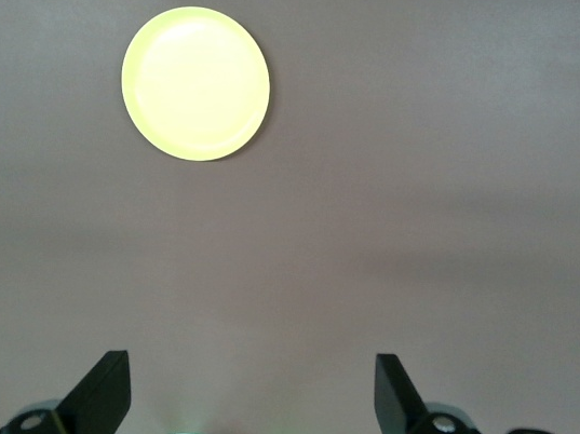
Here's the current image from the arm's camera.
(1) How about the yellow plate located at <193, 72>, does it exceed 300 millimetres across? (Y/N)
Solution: N.
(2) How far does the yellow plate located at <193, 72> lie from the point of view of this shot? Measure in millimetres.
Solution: 527 millimetres.
